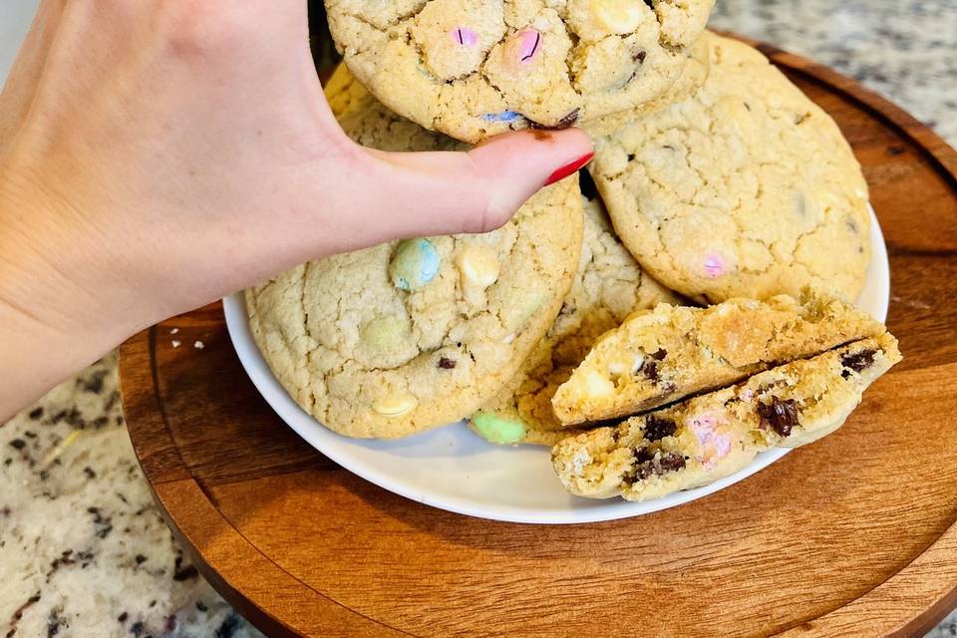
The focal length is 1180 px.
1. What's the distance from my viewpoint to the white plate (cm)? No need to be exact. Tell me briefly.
Somewhere near 31 cm.
